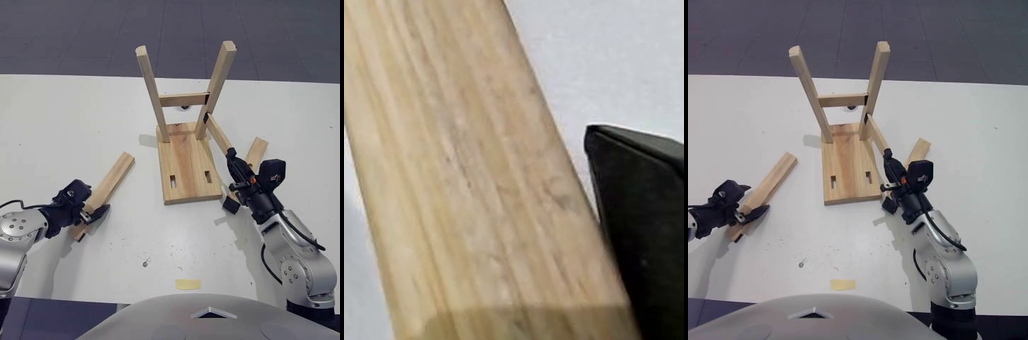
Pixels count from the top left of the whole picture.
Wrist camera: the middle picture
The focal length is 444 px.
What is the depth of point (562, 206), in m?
0.080
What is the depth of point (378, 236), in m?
0.081
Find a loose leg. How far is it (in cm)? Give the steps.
Location: (431, 99)
Edge pixels: (353, 161), (539, 86)
Apparent span = sqrt((539 - 353)^2 + (161 - 86)^2) = 201 px
Real span: about 4.0 cm
Depth = focal length * real span / apparent span = 444 * 4.0 / 201 = 8.8 cm
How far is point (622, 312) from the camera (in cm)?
7.5
